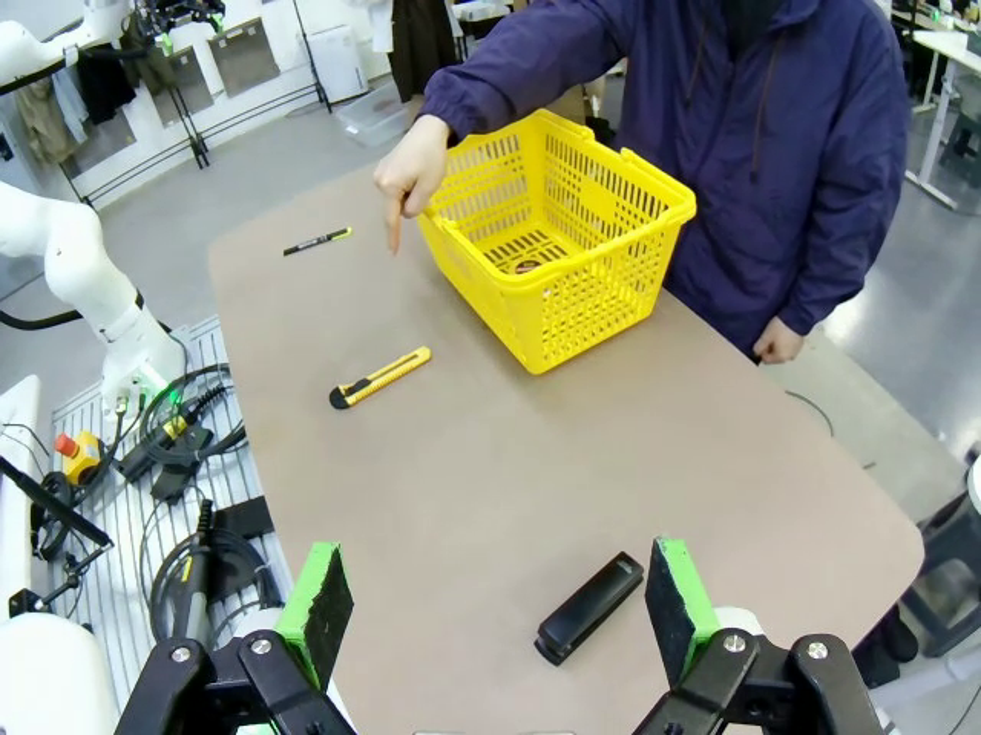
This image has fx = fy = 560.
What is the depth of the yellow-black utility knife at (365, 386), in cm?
72.5
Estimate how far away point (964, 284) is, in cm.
186.4
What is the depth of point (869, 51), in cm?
41.6
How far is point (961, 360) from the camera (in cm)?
162.9
